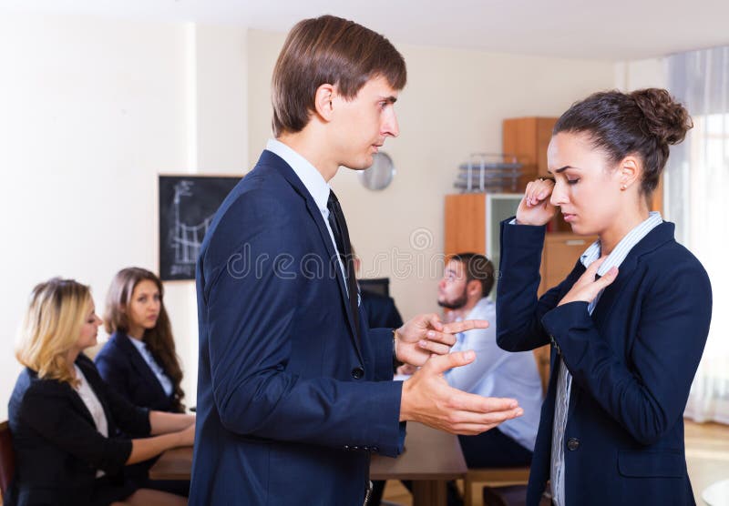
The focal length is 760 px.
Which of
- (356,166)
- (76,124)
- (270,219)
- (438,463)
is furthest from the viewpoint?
(76,124)

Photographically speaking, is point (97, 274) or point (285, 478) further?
point (97, 274)

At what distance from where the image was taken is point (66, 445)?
273 centimetres

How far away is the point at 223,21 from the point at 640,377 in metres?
4.52

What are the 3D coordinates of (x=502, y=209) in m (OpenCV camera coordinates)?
(1.15, -0.36, 6.27)

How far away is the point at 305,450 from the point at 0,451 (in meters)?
1.78

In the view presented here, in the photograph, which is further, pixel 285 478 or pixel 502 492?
pixel 502 492

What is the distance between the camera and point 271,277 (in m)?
1.14

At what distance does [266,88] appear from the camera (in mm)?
5691

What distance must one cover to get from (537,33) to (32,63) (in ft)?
12.0

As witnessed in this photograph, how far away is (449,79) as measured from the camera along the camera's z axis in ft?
21.3

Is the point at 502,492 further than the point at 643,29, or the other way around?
the point at 643,29

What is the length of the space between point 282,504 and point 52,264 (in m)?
4.34

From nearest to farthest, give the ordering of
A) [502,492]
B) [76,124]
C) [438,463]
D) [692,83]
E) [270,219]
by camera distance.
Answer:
[270,219]
[438,463]
[502,492]
[76,124]
[692,83]

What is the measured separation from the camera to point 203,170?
5.38 meters

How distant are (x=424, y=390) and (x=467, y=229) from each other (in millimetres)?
5188

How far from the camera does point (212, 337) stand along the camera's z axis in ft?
3.85

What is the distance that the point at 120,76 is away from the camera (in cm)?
523

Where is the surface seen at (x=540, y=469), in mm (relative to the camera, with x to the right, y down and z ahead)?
(395, 485, 1695)

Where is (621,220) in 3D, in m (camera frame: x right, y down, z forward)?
(0.54, -0.07, 1.60)

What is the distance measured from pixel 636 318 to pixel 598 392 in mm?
177

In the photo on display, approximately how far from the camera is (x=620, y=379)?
142 centimetres

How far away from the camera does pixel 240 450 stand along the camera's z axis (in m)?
1.26
